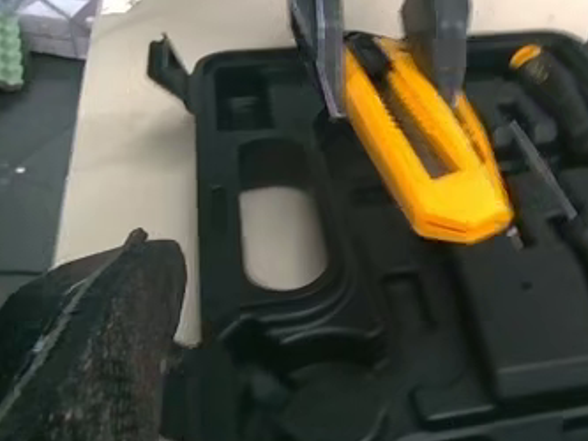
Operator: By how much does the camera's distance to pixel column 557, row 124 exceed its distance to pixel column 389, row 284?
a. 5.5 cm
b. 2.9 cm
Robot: a.
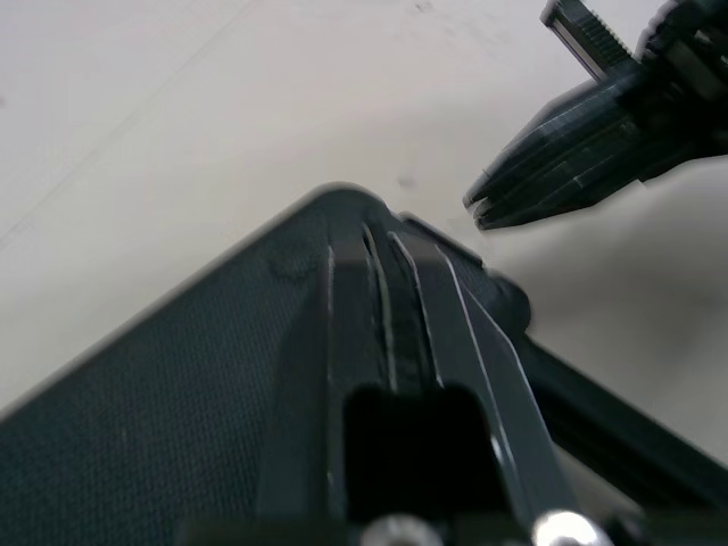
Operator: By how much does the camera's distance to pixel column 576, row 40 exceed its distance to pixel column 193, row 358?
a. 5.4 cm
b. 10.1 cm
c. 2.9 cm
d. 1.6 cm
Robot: a.
